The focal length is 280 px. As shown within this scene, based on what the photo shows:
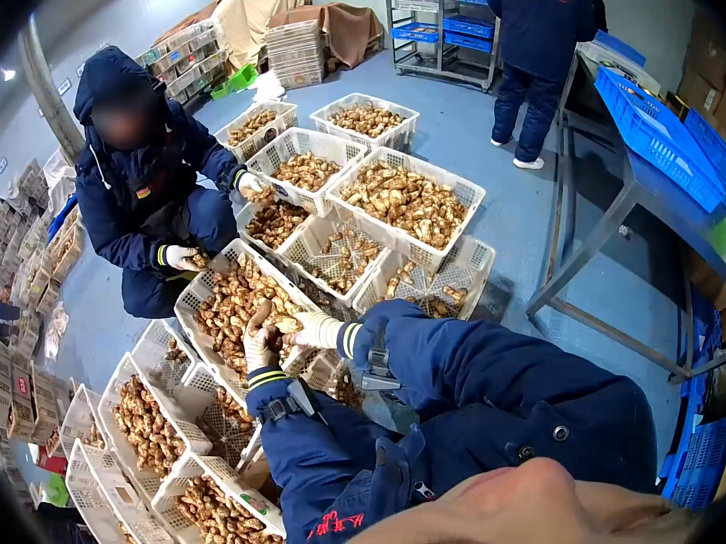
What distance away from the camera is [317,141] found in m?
1.260

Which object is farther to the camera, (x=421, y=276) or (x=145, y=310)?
(x=421, y=276)

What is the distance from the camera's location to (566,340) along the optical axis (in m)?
0.907

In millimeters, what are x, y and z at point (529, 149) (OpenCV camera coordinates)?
(967, -717, 1295)

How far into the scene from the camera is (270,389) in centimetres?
43.0

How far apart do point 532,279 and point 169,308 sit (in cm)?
144.4

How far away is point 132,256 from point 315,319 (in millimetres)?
653

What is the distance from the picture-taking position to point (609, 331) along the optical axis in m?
0.880

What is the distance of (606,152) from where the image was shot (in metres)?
1.431

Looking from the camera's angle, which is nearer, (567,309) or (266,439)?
(266,439)

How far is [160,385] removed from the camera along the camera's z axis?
76.1 cm

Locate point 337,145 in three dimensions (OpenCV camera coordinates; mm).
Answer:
(-123, -585, 1192)

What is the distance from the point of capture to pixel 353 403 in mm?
912

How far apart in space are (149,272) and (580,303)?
169.1cm

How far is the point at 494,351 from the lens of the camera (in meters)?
0.304

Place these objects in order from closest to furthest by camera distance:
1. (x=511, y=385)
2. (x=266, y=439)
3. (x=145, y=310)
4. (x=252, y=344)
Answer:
(x=511, y=385)
(x=266, y=439)
(x=252, y=344)
(x=145, y=310)

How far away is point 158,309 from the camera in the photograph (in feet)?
2.449

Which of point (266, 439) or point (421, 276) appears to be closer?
point (266, 439)

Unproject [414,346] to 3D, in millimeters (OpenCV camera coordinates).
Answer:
(77, 112, 405)

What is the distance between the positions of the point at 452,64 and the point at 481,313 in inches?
99.03

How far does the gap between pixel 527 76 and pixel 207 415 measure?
230.3 centimetres

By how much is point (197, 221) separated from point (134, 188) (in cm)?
26.9

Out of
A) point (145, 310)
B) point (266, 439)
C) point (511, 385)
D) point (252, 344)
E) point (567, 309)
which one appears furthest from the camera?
point (567, 309)
